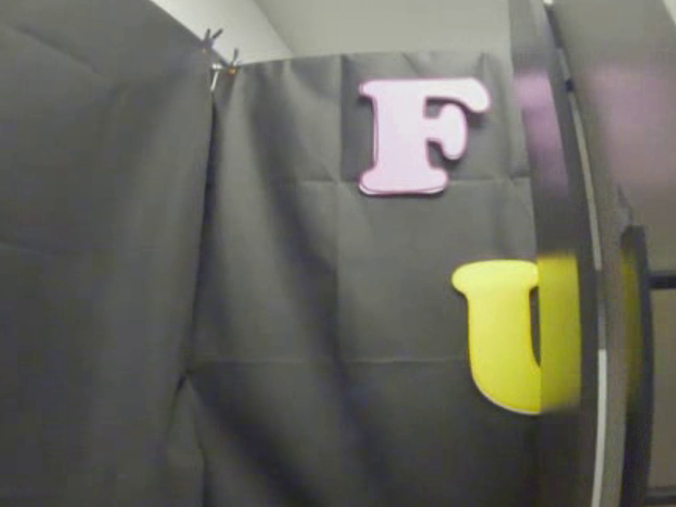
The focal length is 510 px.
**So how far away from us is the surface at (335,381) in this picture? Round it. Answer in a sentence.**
The surface at (335,381) sits 96 cm from the camera.

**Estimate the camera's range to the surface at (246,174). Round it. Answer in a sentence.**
In camera coordinates, the surface at (246,174) has a depth of 113 cm.

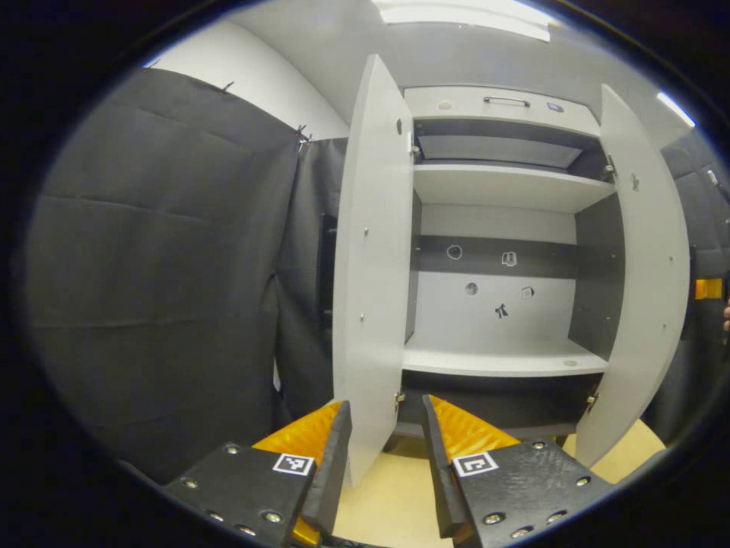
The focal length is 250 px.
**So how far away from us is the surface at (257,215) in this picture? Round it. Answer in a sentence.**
The surface at (257,215) sits 104 cm from the camera.

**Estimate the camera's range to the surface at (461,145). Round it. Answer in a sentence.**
In camera coordinates, the surface at (461,145) has a depth of 59 cm.

